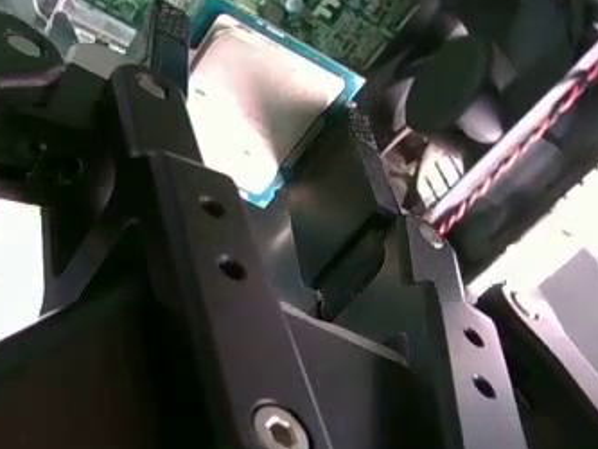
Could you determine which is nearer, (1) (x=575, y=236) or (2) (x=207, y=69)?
(2) (x=207, y=69)

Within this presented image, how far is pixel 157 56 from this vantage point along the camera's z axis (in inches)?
4.99

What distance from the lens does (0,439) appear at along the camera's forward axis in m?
0.06

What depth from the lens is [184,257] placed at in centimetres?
8.1

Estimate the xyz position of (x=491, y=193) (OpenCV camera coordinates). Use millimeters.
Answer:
(55, -9, 217)

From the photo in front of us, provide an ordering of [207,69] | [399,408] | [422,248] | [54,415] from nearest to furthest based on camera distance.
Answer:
[54,415] < [399,408] < [422,248] < [207,69]

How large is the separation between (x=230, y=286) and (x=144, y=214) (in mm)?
17

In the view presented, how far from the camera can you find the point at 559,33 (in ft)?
0.71

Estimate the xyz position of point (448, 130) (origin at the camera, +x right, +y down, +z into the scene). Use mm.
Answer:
(47, -30, 237)

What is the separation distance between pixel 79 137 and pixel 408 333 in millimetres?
58

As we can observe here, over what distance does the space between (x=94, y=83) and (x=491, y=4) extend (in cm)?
17.8

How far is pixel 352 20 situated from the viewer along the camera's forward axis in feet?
1.08

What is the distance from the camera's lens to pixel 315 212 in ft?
0.50

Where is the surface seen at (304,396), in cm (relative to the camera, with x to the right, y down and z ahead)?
(0.0, 1.8, 7.4)

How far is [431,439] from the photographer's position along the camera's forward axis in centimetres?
8.8

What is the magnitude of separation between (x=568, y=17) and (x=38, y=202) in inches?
6.58

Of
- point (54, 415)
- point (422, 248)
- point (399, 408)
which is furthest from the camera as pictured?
point (422, 248)

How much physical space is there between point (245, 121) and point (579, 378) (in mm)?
81

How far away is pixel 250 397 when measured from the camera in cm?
6.9

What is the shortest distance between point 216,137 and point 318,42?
0.625ft

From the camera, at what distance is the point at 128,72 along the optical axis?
111 millimetres

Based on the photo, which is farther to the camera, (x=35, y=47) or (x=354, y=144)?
(x=354, y=144)
